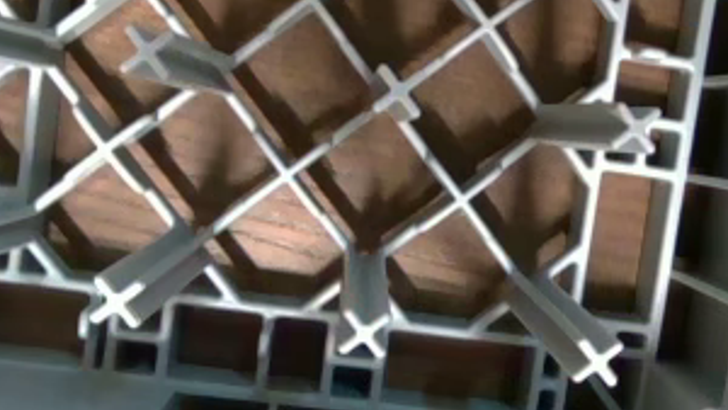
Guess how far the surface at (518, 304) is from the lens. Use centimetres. 23.7 cm
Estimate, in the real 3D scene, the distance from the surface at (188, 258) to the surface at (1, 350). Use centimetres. 8.1 cm
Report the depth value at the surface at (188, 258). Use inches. 8.8 in
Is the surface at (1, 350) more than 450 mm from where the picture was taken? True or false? False
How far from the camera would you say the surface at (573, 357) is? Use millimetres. 182 mm
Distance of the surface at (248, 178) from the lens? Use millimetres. 264 mm
